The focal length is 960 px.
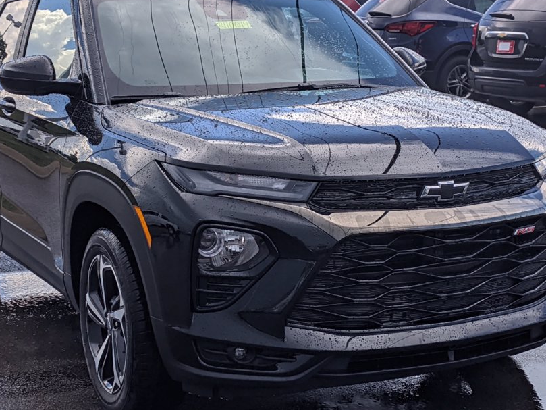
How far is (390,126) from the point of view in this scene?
3648mm

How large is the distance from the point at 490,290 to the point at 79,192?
1.69 metres

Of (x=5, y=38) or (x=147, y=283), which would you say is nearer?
(x=147, y=283)

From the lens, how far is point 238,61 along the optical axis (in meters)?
4.55

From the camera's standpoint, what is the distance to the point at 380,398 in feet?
13.3

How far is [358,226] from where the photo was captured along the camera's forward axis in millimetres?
3234

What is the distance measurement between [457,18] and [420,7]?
1.99 feet

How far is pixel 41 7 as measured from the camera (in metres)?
5.02

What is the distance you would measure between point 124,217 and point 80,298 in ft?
2.30

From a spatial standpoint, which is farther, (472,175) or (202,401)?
(202,401)

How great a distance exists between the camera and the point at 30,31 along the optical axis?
16.7ft

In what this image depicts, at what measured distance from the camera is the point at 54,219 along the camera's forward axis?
4.31 meters

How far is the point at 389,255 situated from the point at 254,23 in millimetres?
1899

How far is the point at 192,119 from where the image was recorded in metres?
3.75

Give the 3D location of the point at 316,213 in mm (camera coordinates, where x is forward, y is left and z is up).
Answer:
(3244, -148, -30)

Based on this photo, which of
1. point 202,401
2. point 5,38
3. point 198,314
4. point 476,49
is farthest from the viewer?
point 476,49

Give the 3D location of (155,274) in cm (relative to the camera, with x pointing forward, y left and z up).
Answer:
(339, 42, -25)

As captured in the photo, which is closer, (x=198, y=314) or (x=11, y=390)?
(x=198, y=314)

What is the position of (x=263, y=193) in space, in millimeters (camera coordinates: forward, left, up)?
(3279, 32, 39)

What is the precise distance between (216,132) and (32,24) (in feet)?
6.51

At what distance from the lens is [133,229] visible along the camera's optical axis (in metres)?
3.49

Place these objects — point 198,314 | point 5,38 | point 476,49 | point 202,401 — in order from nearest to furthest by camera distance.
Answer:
1. point 198,314
2. point 202,401
3. point 5,38
4. point 476,49

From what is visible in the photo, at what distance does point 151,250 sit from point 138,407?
69 cm
